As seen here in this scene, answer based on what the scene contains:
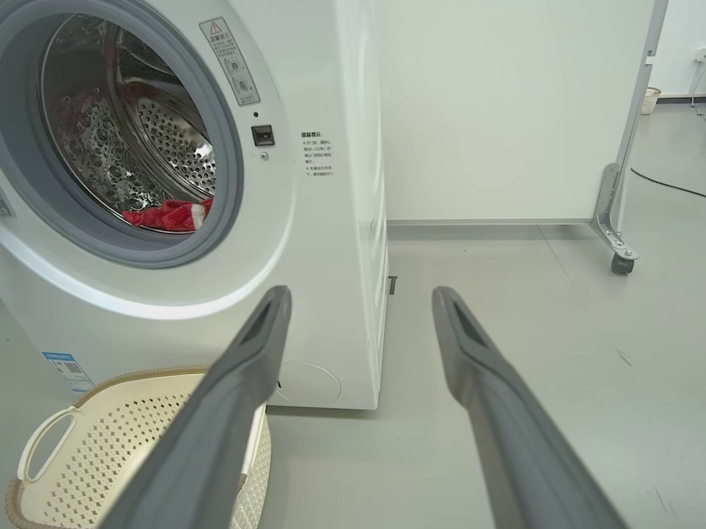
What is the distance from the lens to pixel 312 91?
35.6cm

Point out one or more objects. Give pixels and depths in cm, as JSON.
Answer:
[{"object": "white panel", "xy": [508, 111], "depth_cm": 88.3}]

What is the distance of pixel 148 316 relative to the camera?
51.9 cm

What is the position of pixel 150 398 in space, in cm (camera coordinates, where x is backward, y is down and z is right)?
(-54.8, 21.5, -32.6)

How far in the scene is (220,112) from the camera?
1.269 feet

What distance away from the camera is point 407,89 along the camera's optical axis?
2.921 feet

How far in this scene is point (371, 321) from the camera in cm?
52.9

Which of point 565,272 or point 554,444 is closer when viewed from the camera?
point 554,444

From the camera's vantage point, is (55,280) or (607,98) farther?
(607,98)

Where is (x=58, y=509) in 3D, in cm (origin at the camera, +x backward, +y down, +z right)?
(-41.2, 31.5, -38.0)

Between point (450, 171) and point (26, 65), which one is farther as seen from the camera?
point (450, 171)

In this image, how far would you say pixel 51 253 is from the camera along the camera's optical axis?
1.661 feet

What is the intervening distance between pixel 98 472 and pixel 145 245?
351mm

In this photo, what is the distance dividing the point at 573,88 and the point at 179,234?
90.0cm

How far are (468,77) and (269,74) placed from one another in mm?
655

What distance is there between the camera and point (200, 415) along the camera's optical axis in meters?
0.07

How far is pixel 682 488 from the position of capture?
1.439 feet

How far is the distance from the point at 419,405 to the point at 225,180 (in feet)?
1.55
